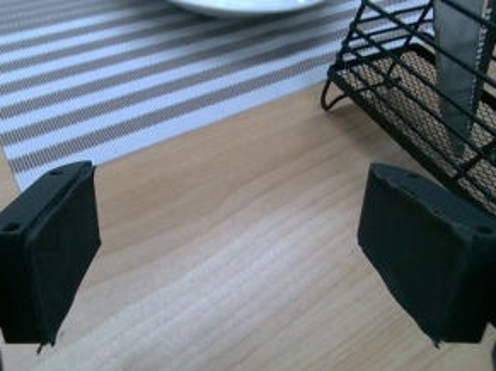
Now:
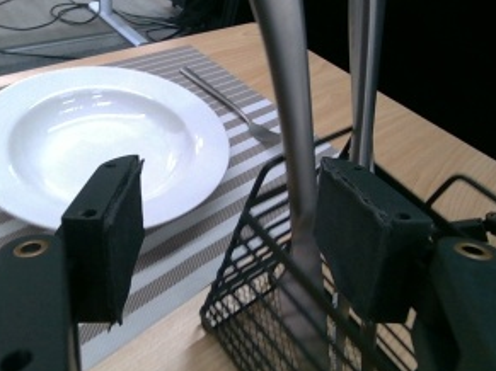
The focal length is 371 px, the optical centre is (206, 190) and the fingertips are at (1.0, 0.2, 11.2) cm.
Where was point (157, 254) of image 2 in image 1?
[274, 54]
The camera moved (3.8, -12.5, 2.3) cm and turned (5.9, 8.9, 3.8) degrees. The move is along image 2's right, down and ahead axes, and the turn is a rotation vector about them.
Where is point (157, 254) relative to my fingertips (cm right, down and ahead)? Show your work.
Match in image 1: (274, 54)
Lens distortion: small
Without the rotation = (274, 54) rotated by (-5.9, -8.9, -3.8) degrees = (207, 95)
Disparity in y = 95 - 254 = -159 px
Pixels from centre = 95 - 190 = -95 px
Depth = (focal length · move down - pixels from centre · move ahead) / disparity = (371 · (-12.5) - (-95) · 2.3) / (-159) = (-4637.5 - (-218.5)) / (-159) = -4419 / (-159) = 27.8 cm
Right of the camera = (x - centre x) · depth / focal length = (157 - 206) · 27.8 / 371 = -3.7 cm
Down from the camera = (y - centre y) · depth / focal length = (254 - 190) · 27.8 / 371 = 4.8 cm
From the fingertips = (right, down, depth) - fingertips = (-3.7, 4.8, 27.8) - (1.0, 0.2, 11.2) = (-4.7, 4.6, 16.6) cm
Would the fingertips close on that exact spot? no
